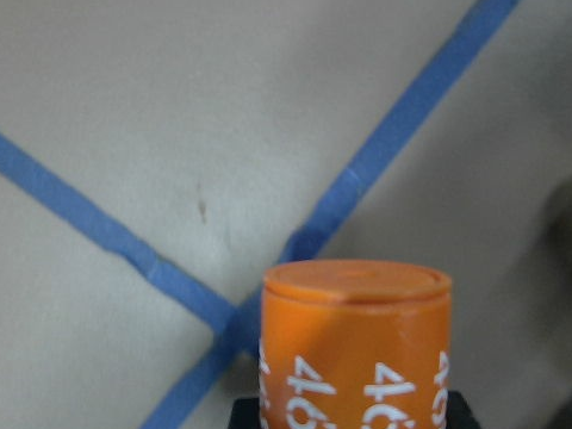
the spot at (427,100) camera depth ... 16.1 cm
the spot at (302,353) camera range ... 11.3 cm
depth at the spot at (397,142) ... 16.3 cm
deeper of the spot at (180,35) and the spot at (281,269) ... the spot at (180,35)
lens-to-spot at (414,13) distance ... 15.9 cm
